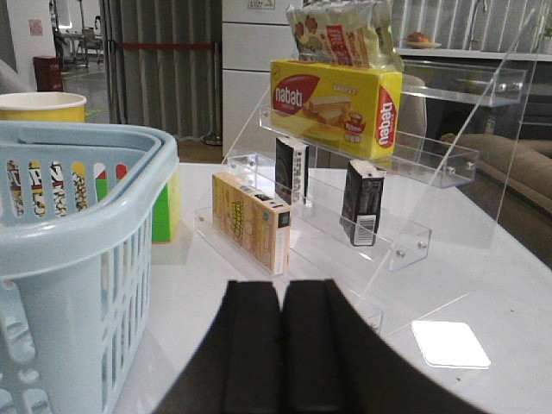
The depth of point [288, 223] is 19.2 in.
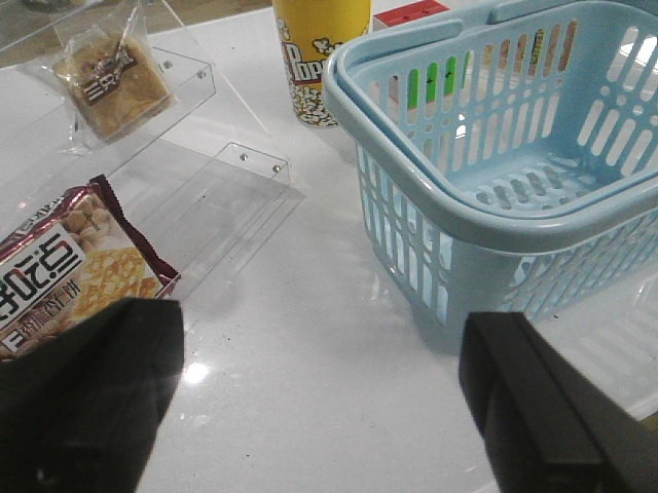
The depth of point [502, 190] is 20.7 in.
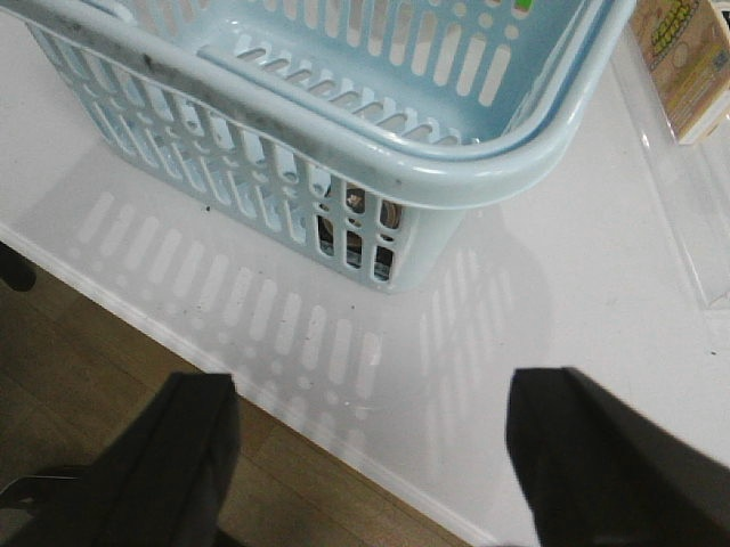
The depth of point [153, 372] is 42.5 in.
